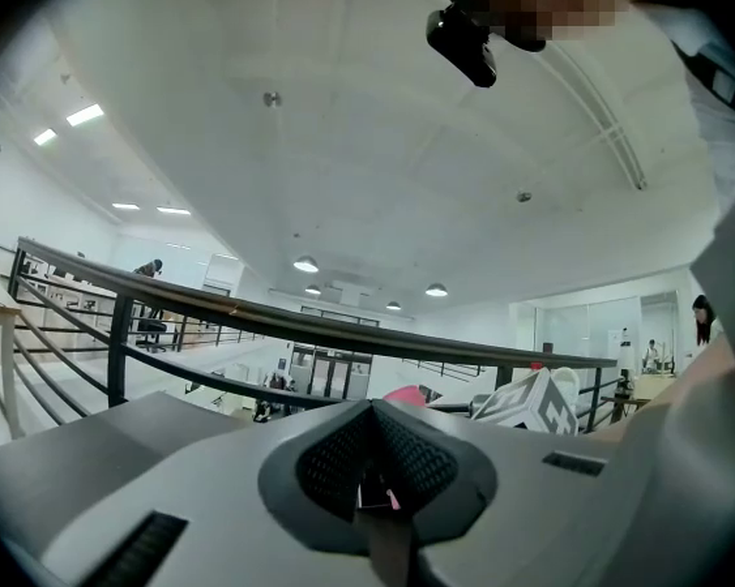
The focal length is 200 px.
Camera-to-cloth at (x=405, y=395) range? Measure in metres. Number only.
0.24
Which one's further back, point (x=400, y=339) or point (x=503, y=245)?
point (x=503, y=245)
Distance from the cloth at (x=405, y=395) to point (x=487, y=333)? Measure in metres. Number only.
5.09
